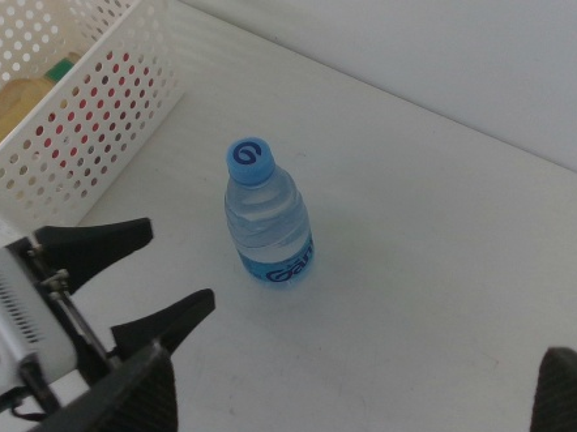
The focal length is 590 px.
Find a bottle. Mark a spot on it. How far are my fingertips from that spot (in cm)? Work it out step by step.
Where the fingertips would meet: at (353, 391), depth ≈ 11.9 cm
Bottle: at (266, 216), depth ≈ 44.4 cm
Ahead = object depth - fingertip depth = 44.4 - 11.9 = 32.5 cm
Right of the fingertips ≈ -4.7 cm
Down from the fingertips ≈ -4.6 cm
Straight-line distance = sqrt(ahead^2 + right^2 + down^2) = sqrt(32.5^2 + (-4.7)^2 + (-4.6)^2) = 33.2 cm
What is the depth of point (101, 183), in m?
0.574
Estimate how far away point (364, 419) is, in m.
0.472
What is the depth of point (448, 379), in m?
0.484
